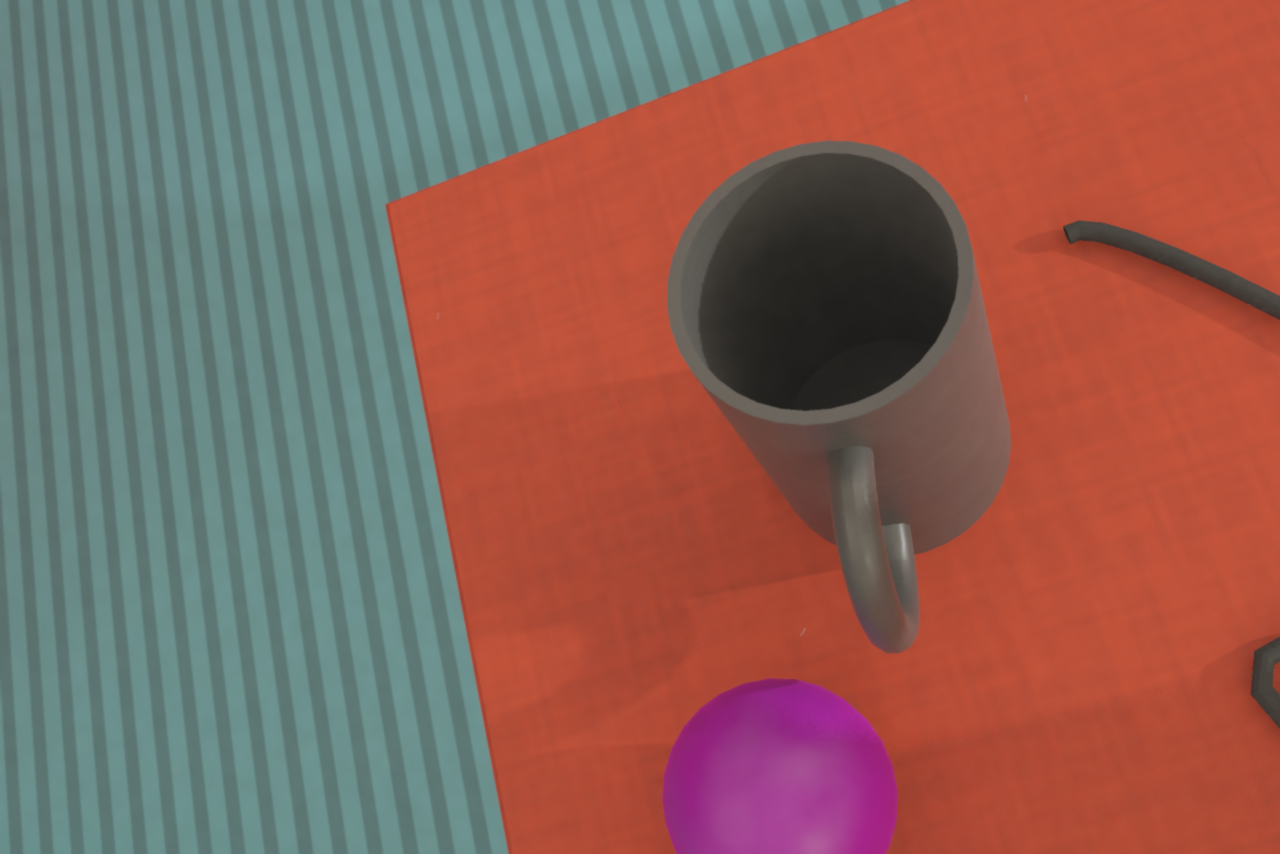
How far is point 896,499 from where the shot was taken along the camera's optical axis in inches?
13.79

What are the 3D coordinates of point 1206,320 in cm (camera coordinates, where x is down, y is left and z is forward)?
(-2.8, -15.2, 39.4)

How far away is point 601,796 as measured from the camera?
401 millimetres

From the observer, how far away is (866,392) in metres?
0.41

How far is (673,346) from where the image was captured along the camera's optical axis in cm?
43.9

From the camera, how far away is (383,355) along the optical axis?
4.012 feet

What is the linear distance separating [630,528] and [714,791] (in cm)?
10.5

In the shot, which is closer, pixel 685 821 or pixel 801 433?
pixel 801 433

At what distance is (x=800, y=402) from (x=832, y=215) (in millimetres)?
83

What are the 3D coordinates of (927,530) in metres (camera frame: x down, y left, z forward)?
(0.027, -0.074, 0.379)

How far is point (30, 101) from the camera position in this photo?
144.1 cm

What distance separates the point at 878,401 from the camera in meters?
0.30

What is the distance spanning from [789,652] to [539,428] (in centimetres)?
10.3

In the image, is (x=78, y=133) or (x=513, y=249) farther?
(x=78, y=133)

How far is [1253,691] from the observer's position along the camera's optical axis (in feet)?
1.17

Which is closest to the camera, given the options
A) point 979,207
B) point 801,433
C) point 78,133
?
point 801,433

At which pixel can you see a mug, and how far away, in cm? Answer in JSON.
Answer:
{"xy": [837, 326], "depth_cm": 40.2}

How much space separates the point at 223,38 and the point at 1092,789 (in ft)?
4.04
